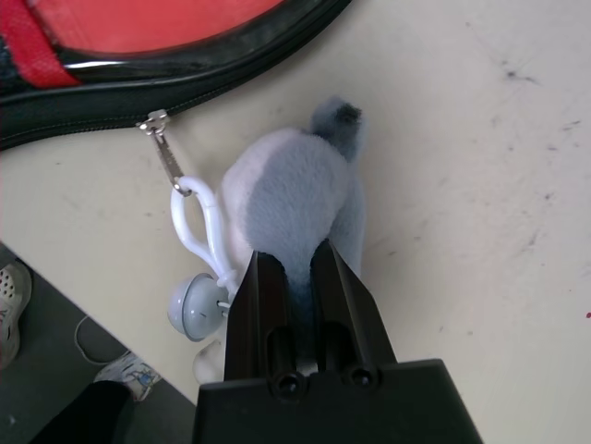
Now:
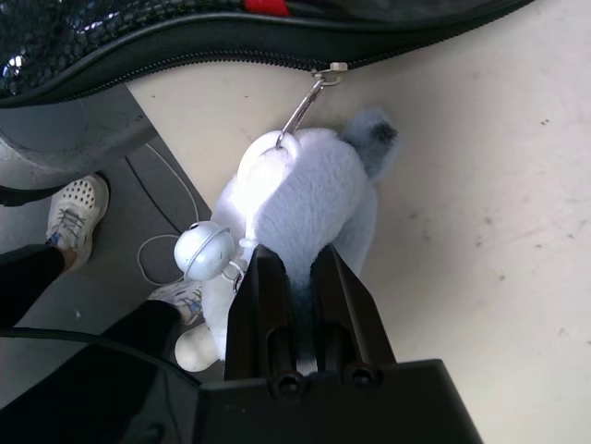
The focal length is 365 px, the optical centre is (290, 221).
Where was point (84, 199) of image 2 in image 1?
[2, 289]
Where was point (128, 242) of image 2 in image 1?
[61, 325]
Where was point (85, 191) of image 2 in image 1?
[2, 280]
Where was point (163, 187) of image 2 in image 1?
hidden
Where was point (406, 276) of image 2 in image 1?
hidden
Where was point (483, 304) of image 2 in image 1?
hidden
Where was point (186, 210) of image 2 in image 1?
hidden
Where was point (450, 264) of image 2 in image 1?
hidden
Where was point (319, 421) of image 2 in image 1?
on the gripper
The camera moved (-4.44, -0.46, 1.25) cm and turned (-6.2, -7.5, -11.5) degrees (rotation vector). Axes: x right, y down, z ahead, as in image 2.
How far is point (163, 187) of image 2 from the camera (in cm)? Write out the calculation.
In image 1: hidden, so can't triangulate
Depth by eye ≈ 92.1 cm
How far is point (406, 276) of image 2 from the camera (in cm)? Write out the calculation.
In image 1: hidden, so can't triangulate
Depth by eye ≈ 20.1 cm
